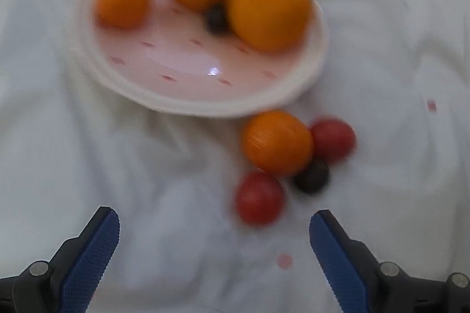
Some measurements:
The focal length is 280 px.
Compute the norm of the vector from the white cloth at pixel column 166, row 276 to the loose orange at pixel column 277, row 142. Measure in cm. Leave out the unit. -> 9.8
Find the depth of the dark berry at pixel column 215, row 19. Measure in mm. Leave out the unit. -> 193
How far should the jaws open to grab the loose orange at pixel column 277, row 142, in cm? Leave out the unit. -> 4.4
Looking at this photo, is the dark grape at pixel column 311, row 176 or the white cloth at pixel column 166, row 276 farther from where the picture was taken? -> dark grape
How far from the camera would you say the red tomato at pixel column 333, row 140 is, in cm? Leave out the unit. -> 16.6
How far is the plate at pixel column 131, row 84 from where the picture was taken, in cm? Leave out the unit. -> 16.0
